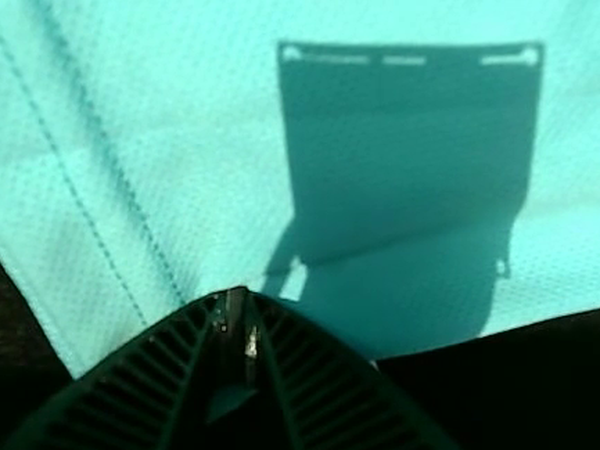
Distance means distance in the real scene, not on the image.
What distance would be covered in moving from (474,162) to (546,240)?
2.5 centimetres

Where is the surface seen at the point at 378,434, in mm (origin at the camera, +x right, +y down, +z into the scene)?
(11, 29, 88)

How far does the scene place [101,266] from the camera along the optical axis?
0.382 ft

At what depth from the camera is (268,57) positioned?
0.351 ft

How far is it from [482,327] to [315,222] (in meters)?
0.043

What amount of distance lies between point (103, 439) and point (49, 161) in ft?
0.156

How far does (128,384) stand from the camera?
0.097 m

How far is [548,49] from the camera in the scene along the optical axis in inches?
4.44

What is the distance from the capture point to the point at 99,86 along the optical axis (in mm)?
105

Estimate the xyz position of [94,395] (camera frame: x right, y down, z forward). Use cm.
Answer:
(-3.1, 2.5, 9.5)

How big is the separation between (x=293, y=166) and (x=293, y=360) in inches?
1.39

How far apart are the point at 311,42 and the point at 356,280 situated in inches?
1.97

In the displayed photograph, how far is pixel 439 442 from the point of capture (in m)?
0.086

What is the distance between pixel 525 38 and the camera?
111 mm

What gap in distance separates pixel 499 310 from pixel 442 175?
34 mm

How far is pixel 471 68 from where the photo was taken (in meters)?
0.113

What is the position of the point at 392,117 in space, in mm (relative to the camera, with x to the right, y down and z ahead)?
(17, -20, 114)

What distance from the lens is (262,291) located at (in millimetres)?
128
